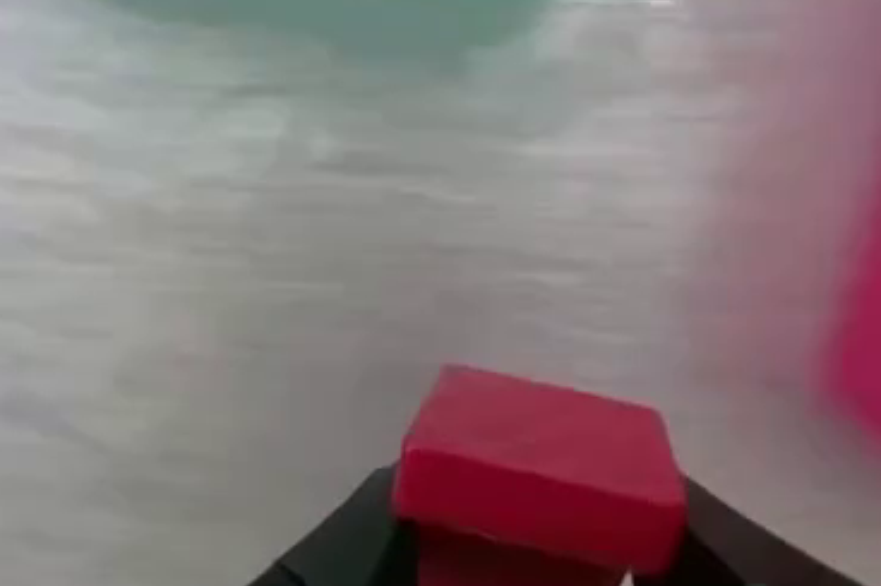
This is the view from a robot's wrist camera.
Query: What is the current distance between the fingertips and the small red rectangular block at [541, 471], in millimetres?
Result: 28
